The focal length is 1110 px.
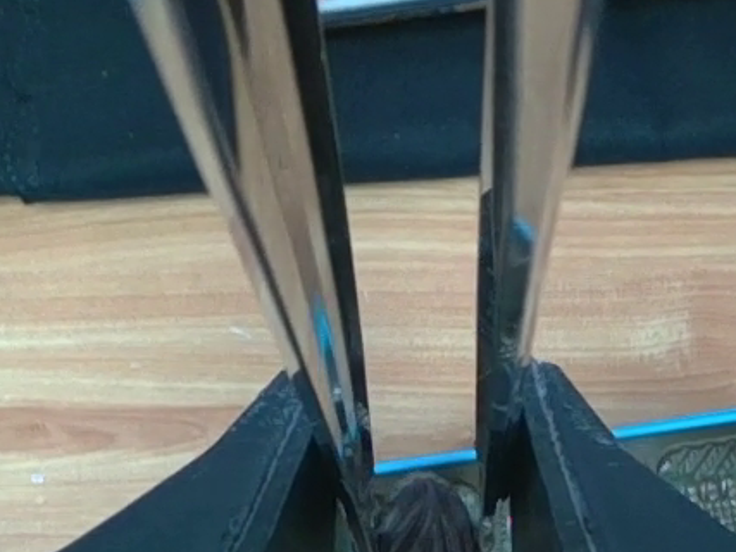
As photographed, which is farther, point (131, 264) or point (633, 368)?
point (131, 264)

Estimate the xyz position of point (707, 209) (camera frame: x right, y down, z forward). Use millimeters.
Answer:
(108, -21, 348)

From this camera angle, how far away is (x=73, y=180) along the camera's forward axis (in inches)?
13.92

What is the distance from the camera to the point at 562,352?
0.338 metres

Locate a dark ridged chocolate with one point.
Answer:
[431,544]

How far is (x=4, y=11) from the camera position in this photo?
0.380 meters

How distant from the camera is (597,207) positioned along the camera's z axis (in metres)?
0.351

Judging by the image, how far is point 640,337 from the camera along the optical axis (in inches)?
13.28

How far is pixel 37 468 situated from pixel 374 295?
11.5cm

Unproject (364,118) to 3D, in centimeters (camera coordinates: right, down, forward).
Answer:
(-0.1, -5.0, 35.2)

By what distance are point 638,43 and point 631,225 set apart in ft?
0.192

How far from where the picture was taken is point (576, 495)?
95 mm

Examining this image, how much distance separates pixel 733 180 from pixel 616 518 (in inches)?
11.14

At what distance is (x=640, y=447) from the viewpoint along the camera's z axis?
0.902ft

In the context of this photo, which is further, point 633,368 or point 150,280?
point 150,280

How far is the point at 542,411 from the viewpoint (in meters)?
0.120

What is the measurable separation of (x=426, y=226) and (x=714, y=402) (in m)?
0.104
